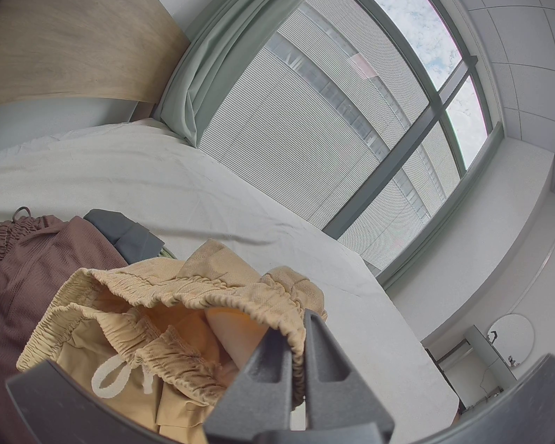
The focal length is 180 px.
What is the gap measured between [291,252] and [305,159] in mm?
783

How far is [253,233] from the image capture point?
25.99 inches

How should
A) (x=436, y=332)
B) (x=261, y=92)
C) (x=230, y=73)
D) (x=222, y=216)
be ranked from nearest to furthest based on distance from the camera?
(x=222, y=216) → (x=230, y=73) → (x=261, y=92) → (x=436, y=332)

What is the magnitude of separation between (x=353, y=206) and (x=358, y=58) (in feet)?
3.843

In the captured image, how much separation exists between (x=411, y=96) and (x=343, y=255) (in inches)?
59.34

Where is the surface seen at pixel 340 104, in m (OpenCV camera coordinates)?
(0.432, -0.827, 1.090)

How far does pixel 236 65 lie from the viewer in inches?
30.20

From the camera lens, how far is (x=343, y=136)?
122.1cm

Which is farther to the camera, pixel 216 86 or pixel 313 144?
pixel 313 144

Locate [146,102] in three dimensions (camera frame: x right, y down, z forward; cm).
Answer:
(-73.0, -63.9, 76.2)

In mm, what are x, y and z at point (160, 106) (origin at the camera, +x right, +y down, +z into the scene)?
(-654, -626, 799)

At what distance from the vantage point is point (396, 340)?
2.163ft

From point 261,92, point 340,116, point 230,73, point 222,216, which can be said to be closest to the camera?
point 222,216

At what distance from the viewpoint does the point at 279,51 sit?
0.849m

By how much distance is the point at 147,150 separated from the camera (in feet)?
1.884

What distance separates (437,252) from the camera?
1.579m

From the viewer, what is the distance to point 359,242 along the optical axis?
1651 mm

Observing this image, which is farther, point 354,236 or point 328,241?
point 354,236

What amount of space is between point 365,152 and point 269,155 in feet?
2.579

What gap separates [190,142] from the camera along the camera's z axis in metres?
0.932

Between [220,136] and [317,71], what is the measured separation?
762 mm

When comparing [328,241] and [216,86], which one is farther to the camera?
[328,241]

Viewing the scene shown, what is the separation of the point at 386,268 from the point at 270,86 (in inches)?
82.48
